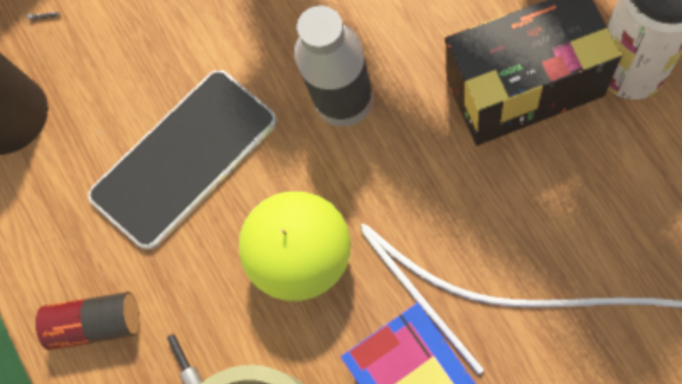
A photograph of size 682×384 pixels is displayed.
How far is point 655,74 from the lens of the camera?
0.585 m

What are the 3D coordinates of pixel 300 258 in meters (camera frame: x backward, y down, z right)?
(-0.561, 0.046, -0.025)

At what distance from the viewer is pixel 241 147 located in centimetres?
65.8

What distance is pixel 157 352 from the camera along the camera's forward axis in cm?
62.7

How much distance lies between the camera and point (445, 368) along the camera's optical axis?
0.516 meters

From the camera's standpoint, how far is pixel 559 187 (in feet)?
2.036

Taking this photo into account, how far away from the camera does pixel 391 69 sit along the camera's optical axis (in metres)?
0.670

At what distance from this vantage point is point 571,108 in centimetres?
63.6

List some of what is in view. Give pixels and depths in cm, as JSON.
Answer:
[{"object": "bottle", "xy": [334, 68], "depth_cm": 57.2}]

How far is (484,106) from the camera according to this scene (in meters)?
0.570
